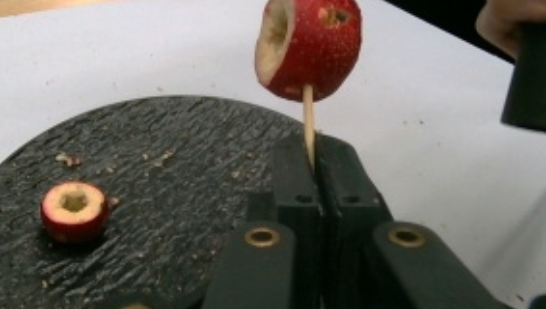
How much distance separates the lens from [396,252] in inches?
2.61

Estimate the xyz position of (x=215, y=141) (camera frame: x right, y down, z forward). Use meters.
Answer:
(-0.037, -0.008, 0.264)

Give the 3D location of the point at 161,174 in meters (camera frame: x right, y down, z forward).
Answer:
(-0.065, 0.012, 0.241)

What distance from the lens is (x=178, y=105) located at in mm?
274

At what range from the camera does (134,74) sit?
0.328 m

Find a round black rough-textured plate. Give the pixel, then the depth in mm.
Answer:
(176, 155), 252 mm

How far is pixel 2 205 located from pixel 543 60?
23.4cm

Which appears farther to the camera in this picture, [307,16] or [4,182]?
[4,182]

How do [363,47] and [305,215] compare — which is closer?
[305,215]

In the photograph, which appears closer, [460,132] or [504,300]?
[504,300]

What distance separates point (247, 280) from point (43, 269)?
16.0 centimetres

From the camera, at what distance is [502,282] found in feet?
0.765

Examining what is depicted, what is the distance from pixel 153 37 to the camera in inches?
14.79

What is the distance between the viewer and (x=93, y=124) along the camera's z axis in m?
0.248

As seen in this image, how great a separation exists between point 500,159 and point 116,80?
0.299m

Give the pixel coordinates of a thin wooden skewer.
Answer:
(307, 112)

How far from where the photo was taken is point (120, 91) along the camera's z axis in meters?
0.309

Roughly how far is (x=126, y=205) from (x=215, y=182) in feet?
0.167

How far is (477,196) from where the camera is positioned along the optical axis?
0.933ft
